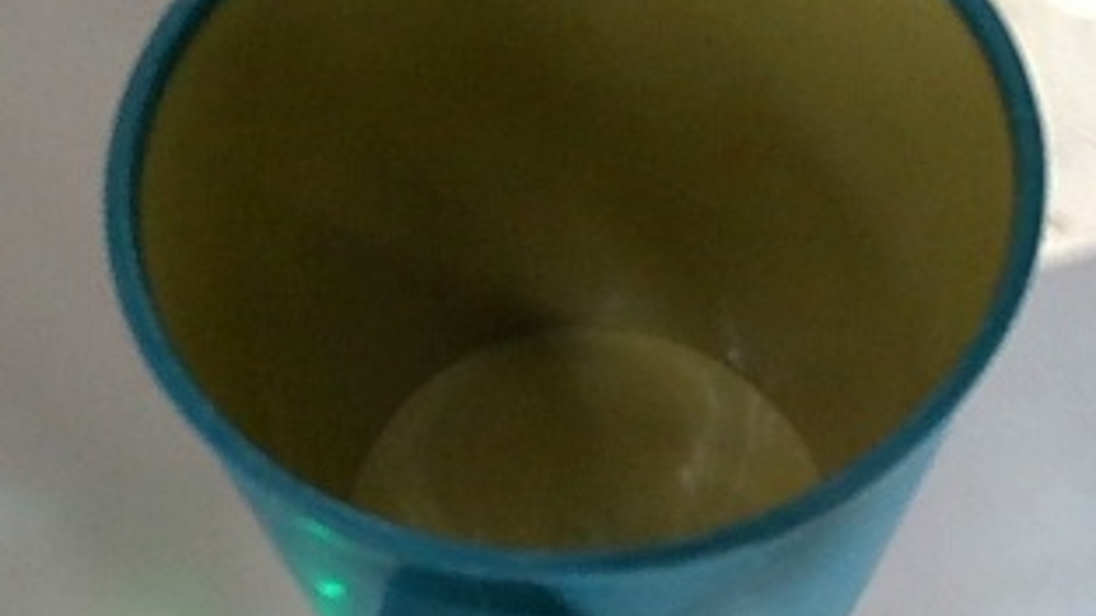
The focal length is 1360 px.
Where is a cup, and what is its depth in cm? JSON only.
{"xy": [576, 180], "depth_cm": 17.8}
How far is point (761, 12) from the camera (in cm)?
14.6
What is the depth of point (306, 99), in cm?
14.8
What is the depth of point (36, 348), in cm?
70.0
